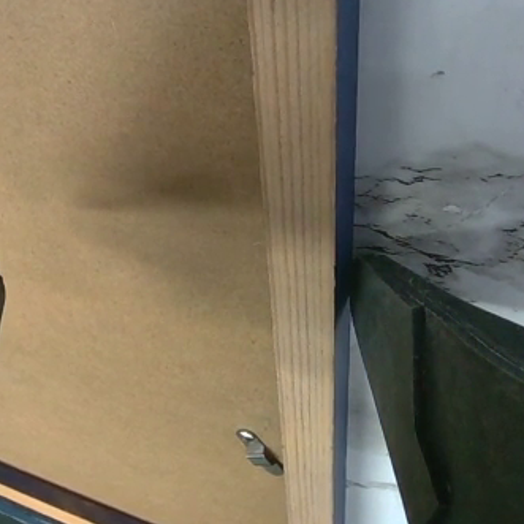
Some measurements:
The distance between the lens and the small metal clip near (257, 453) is 202 millimeters.
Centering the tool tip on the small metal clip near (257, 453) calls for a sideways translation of 24 millimeters to the right.
